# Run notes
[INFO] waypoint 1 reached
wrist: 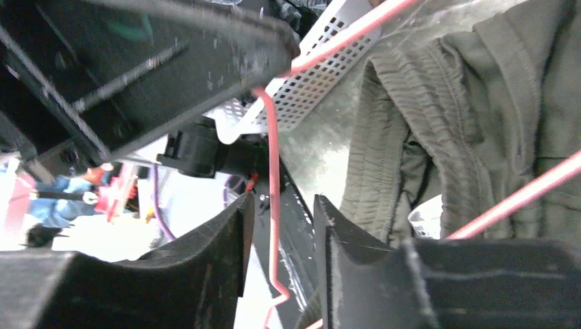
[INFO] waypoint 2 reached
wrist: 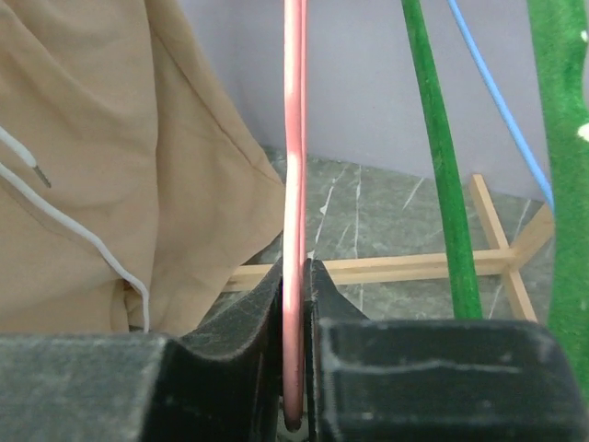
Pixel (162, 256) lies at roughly 45.5 centimetres from the camera.
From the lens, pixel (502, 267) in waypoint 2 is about 46.6 centimetres away.
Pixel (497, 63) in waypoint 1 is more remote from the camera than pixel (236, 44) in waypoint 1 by 8.7 centimetres.
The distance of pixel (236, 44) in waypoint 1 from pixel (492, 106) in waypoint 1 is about 19.0 centimetres.
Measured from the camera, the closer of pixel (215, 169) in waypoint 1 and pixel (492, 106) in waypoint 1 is pixel (492, 106) in waypoint 1.
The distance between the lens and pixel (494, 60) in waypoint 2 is 40.7 centimetres.
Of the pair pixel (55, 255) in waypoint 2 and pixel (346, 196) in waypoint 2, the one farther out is pixel (346, 196) in waypoint 2.
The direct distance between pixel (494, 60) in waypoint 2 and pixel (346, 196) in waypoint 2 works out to 24.4 centimetres.
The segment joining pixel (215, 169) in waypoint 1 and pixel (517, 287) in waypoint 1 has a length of 43.7 centimetres.
